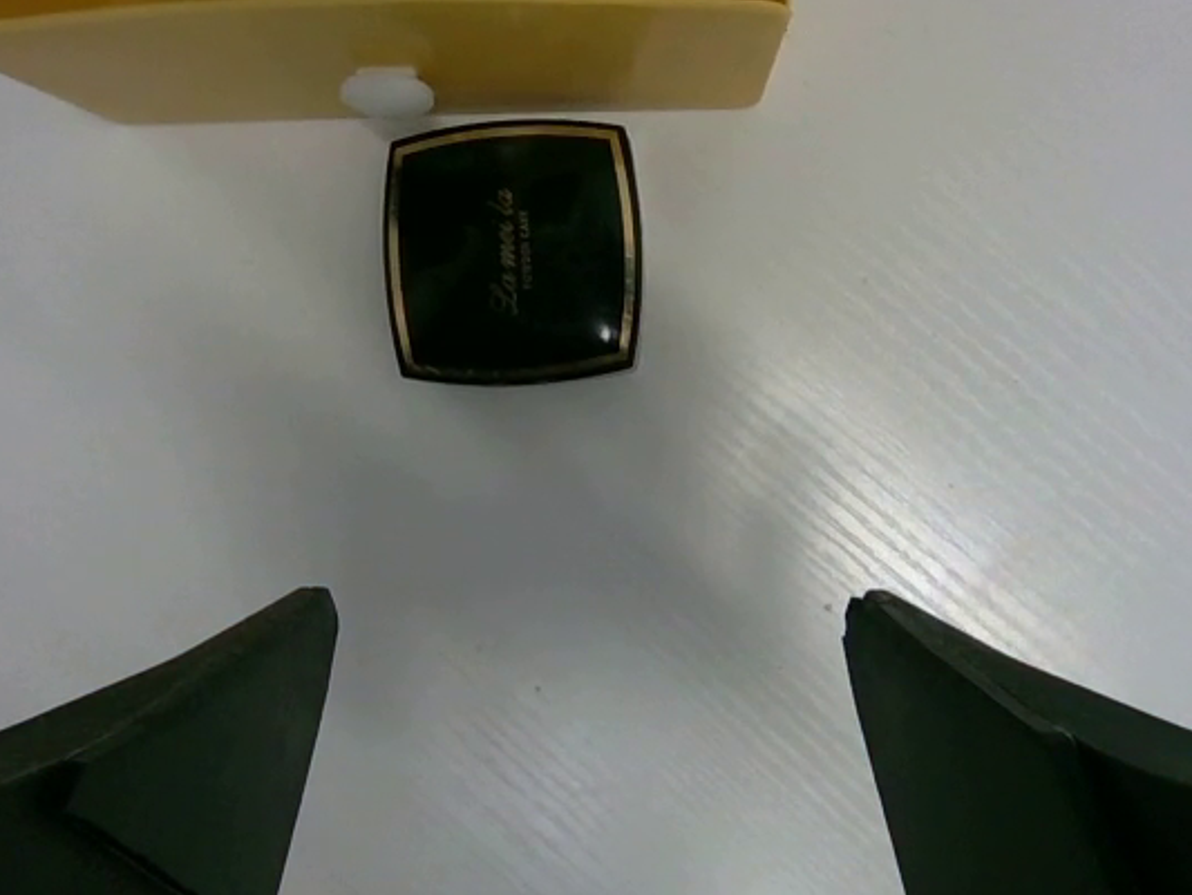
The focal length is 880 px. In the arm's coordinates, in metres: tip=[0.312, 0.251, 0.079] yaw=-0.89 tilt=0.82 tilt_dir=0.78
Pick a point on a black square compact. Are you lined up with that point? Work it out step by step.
Black square compact: pixel (513, 251)
Spot straight below the gripper: (626, 543)
Error right in the picture ≈ -0.027 m
Error up in the picture ≈ 0.076 m
Picture right, in the arm's axes = (cos(yaw), sin(yaw)) = (cos(-0.89), sin(-0.89)) = (0.629, -0.777)
Picture up, in the arm's axes = (-sin(yaw), cos(yaw)) = (0.777, 0.629)
Move = error right × picture right + error up × picture up = -0.027 × (0.629, -0.777) + 0.076 × (0.777, 0.629) = (0.042, 0.069) m
New position = tip + move = (0.312, 0.251) + (0.042, 0.069) = (0.354, 0.320) m
Distance to move = √(0.042² + 0.069²) = 0.081 m
Lined up (within 0.02 m)? 0.081 ≥ 0.02, so no
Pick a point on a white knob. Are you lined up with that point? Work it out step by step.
White knob: pixel (383, 90)
Spot straight below the gripper: (626, 543)
Error right in the picture ≈ -0.053 m
Error up in the picture ≈ 0.108 m
Picture right, in the arm's axes = (cos(yaw), sin(yaw)) = (cos(-0.89), sin(-0.89)) = (0.629, -0.777)
Picture up, in the arm's axes = (-sin(yaw), cos(yaw)) = (0.777, 0.629)
Move = error right × picture right + error up × picture up = -0.053 × (0.629, -0.777) + 0.108 × (0.777, 0.629) = (0.051, 0.109) m
New position = tip + move = (0.312, 0.251) + (0.051, 0.109) = (0.363, 0.360) m
Distance to move = √(0.051² + 0.109²) = 0.120 m
Lined up (within 0.02 m)? 0.120 ≥ 0.02, so no
